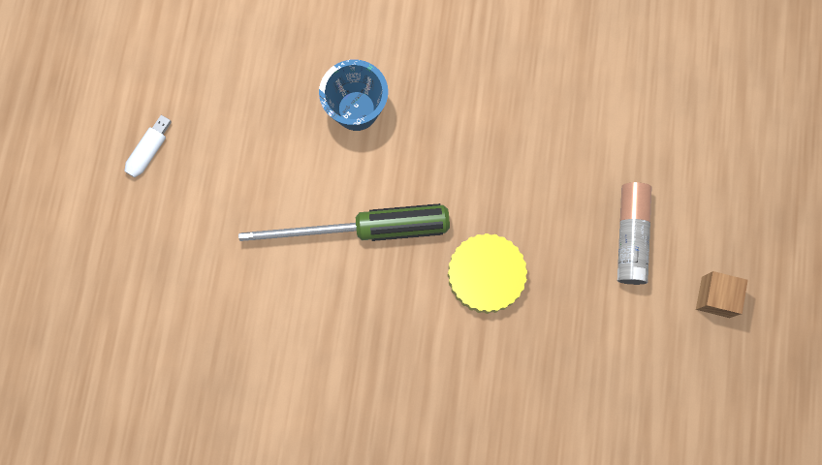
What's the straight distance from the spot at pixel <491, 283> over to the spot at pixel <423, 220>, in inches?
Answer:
2.6
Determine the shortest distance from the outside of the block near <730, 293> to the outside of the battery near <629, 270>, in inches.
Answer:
1.5
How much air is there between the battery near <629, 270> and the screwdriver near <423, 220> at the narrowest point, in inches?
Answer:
4.7
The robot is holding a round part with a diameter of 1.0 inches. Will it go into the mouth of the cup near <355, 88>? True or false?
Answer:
true
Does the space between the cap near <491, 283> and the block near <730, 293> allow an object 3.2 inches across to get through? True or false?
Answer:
true
